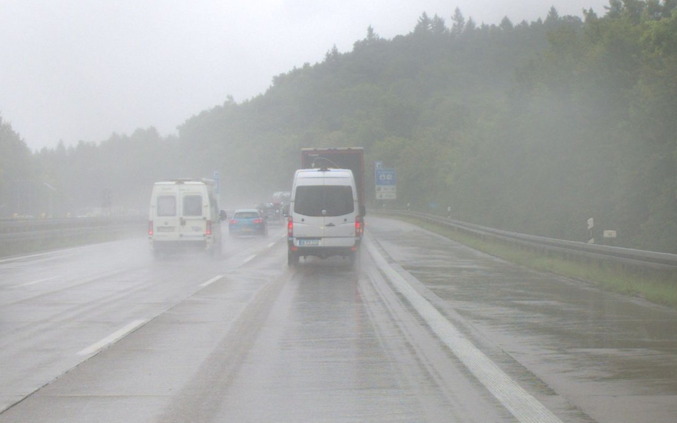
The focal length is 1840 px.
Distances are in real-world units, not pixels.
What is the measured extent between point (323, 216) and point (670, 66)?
14804mm

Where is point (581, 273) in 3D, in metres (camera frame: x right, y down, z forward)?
(5.34, 1.35, 40.48)

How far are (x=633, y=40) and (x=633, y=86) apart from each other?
1.65 meters

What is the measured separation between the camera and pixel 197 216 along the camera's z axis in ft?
182

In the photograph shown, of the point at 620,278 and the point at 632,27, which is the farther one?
the point at 632,27

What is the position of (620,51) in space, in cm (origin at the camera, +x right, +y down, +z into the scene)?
(985, -555, 6431)

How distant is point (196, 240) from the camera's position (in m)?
55.7

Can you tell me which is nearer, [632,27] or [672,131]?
[672,131]

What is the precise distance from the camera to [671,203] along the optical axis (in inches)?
2119

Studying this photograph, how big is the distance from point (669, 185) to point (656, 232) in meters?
4.24

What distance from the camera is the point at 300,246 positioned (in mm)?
47991

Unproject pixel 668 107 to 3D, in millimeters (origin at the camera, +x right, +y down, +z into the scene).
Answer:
(9451, -2947, 52729)

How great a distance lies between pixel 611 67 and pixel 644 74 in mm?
1466

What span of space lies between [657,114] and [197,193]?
1409 centimetres

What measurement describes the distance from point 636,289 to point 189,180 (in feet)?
82.7

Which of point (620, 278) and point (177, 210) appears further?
point (177, 210)

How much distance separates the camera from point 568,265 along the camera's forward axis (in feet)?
142

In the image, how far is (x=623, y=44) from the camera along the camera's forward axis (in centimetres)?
6403

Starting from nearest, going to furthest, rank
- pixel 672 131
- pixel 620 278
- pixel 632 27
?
pixel 620 278 < pixel 672 131 < pixel 632 27

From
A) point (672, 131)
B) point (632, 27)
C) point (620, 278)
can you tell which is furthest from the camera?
point (632, 27)

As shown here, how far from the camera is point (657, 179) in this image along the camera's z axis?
58540 millimetres

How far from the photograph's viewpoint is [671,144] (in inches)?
2098

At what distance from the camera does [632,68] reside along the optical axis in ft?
210
